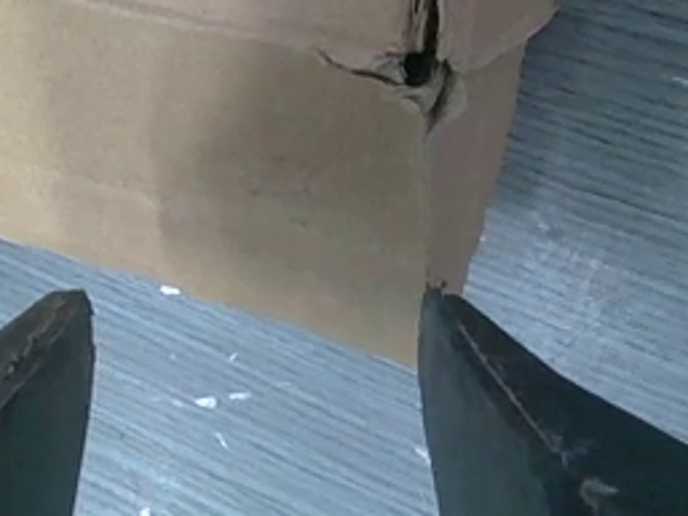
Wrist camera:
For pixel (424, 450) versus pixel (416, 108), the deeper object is pixel (424, 450).
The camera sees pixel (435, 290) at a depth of 14.0 cm.
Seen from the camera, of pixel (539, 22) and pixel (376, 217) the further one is pixel (539, 22).
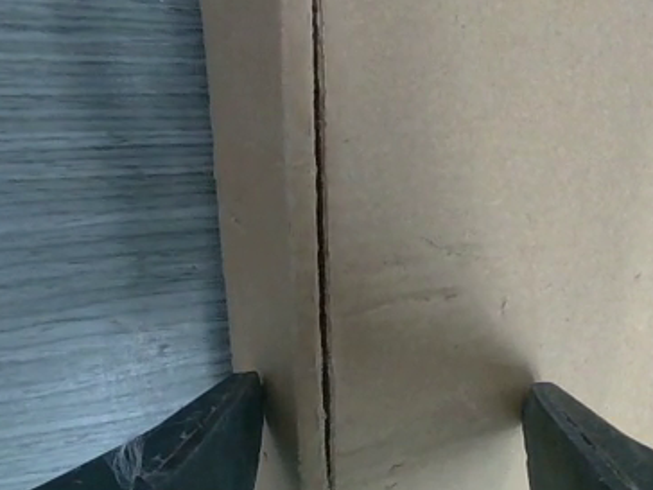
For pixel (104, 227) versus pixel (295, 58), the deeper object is pixel (104, 227).
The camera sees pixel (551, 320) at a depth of 14.5 cm.
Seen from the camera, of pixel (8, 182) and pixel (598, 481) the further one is pixel (8, 182).
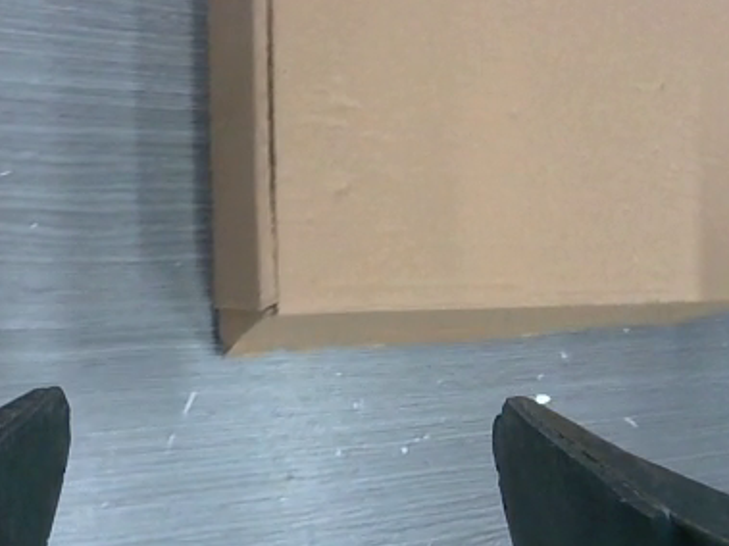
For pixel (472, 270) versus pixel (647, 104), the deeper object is pixel (647, 104).
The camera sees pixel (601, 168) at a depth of 33.2 cm.
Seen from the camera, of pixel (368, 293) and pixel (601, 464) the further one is pixel (368, 293).
